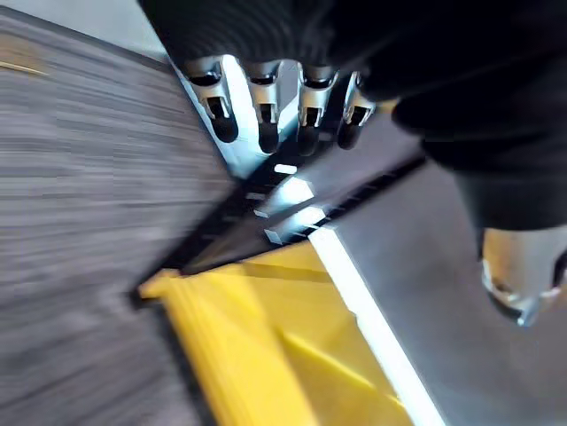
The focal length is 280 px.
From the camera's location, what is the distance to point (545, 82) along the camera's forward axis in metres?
0.06

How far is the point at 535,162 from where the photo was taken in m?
0.09

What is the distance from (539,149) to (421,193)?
14.05 inches

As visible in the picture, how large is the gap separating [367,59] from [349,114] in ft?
0.34

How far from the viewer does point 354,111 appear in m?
0.16

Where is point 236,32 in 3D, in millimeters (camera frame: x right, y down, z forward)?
(-11, -42, 59)

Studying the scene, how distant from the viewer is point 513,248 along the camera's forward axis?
7.88 inches

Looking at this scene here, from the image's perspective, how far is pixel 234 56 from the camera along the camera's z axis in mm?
67

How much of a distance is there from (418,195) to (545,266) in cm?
22.5

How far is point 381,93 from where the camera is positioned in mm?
66

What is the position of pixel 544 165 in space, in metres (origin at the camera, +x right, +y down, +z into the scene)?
(0.079, -0.020, 0.086)

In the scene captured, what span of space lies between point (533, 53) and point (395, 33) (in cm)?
2.7

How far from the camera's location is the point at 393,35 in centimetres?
5.6

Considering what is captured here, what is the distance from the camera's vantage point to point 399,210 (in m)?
0.44

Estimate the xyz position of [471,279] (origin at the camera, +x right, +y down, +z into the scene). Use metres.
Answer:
(0.264, 0.074, 0.404)

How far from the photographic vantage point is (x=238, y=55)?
6.6cm
